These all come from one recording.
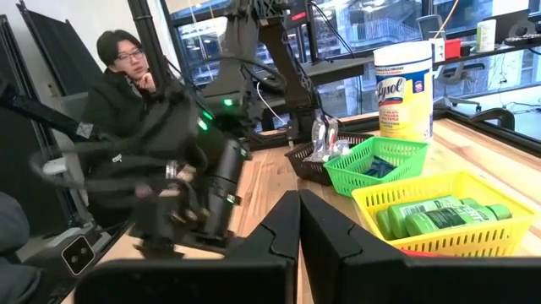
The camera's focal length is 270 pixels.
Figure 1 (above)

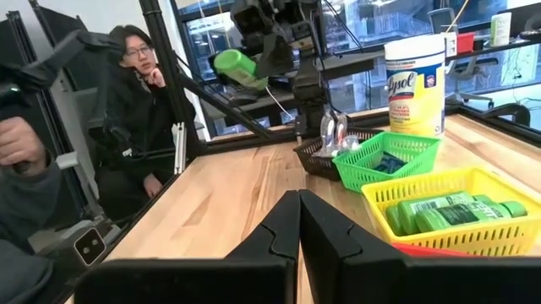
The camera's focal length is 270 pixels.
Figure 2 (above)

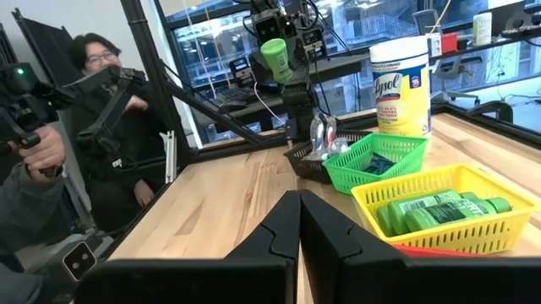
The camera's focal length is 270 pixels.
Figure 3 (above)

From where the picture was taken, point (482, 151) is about 0.507 meters away.
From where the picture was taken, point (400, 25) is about 3.253 meters away.
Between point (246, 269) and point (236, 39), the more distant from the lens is point (236, 39).
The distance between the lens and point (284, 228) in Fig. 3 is 0.071 meters.
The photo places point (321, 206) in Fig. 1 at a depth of 0.087 meters.
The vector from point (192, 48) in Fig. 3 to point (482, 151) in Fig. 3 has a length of 3.537 meters.
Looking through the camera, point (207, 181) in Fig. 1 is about 0.281 meters away.
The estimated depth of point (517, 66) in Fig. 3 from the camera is 3.181 meters.
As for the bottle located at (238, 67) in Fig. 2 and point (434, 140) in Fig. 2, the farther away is point (434, 140) in Fig. 2.
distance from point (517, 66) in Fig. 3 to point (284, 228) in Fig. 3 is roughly 4.326 meters
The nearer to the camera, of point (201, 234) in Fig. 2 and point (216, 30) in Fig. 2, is point (201, 234) in Fig. 2.
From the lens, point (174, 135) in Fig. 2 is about 0.802 meters away.
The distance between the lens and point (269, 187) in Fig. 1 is 0.561 meters.
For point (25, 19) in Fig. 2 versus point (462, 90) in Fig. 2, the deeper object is point (462, 90) in Fig. 2.
